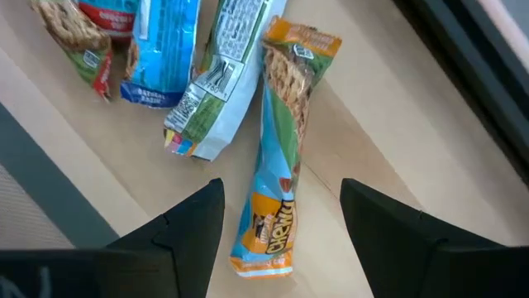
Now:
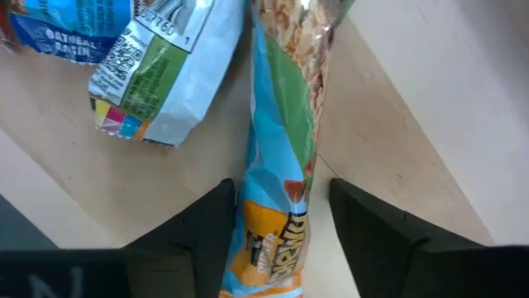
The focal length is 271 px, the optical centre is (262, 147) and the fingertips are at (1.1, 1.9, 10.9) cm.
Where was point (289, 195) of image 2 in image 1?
[282, 187]
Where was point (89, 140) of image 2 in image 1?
[154, 159]
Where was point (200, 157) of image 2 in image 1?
[226, 170]
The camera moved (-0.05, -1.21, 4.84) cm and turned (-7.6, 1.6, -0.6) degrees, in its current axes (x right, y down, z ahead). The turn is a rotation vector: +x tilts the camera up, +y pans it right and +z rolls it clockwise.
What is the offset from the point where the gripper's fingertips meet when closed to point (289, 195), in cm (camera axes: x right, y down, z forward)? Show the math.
Same point in image 1: (282, 187)
Lens distortion: small
Without the rotation = (282, 187) rotated by (7.6, -1.6, 0.6) degrees = (274, 151)
Disparity in y = 151 - 195 = -44 px
Pixels from centre = 151 - 147 = 4 px
Depth = (focal length · move down - pixels from centre · move ahead) / disparity = (271 · (-1.21) - 4 · 4.84) / (-44) = (-327.91 - 19.36) / (-44) = -347.27 / (-44) = 7.9 cm
Right of the camera = (x - centre x) · depth / focal length = (289 - 262) · 7.9 / 271 = 0.8 cm
Down from the camera = (y - centre y) · depth / focal length = (195 - 147) · 7.9 / 271 = 1.4 cm
Offset = (right, down, depth) - fingertips = (0.8, 1.4, 7.9) - (1.1, 1.9, 10.9) = (-0.3, -0.5, -3.0) cm
Between the fingers? maybe
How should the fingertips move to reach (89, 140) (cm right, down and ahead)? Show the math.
Same point in image 1: (154, 159)
Lens distortion: small
Without the rotation = (154, 159) rotated by (7.6, -1.6, 0.6) degrees = (145, 122)
Disparity in x = 145 - 89 = 56 px
Pixels from centre = 145 - 262 = -117 px
Depth = (focal length · move right - pixels from centre · move ahead) / disparity = (271 · (-0.05) - (-117) · 4.84) / 56 = (-13.55 - (-566.28)) / 56 = 552.73 / 56 = 9.9 cm
Right of the camera = (x - centre x) · depth / focal length = (89 - 262) · 9.9 / 271 = -6.3 cm
Down from the camera = (y - centre y) · depth / focal length = (140 - 147) · 9.9 / 271 = -0.3 cm
Offset = (right, down, depth) - fingertips = (-6.3, -0.3, 9.9) - (1.1, 1.9, 10.9) = (-7.4, -2.2, -1.0) cm
Between the fingers? no
